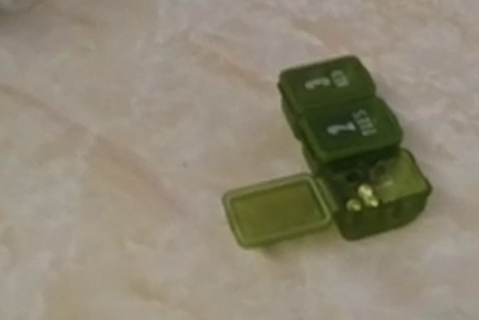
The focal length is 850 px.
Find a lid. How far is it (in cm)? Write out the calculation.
Position in the image: (274, 211)
Endpoints: (228, 223), (325, 199)
Span in pixels = √((325 − 228)² + (223 − 199)²) = 100 px
True span ≈ 4.1 cm
Depth = focal length × true span ÷ span in pixels = 850 × 4.1 ÷ 100 = 34.8 cm
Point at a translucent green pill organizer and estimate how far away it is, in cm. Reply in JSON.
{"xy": [367, 186], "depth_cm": 34.3}
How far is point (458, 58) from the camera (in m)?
0.431
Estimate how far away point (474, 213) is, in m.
0.355
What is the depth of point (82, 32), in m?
0.453
